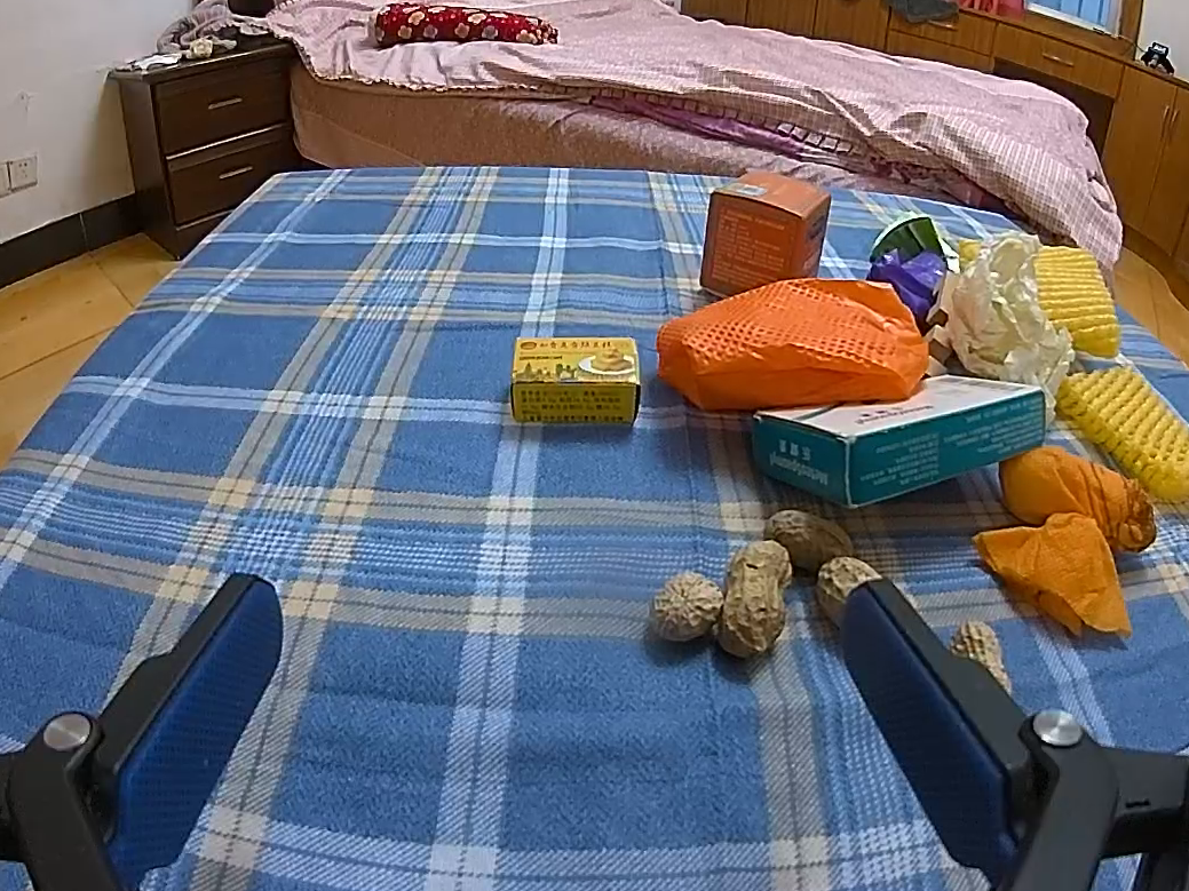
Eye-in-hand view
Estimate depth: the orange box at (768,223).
Roughly 28.4cm
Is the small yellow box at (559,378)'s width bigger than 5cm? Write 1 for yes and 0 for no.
0
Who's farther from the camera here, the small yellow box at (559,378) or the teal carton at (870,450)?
The small yellow box
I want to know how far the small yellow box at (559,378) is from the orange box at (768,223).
Roughly 12.5cm
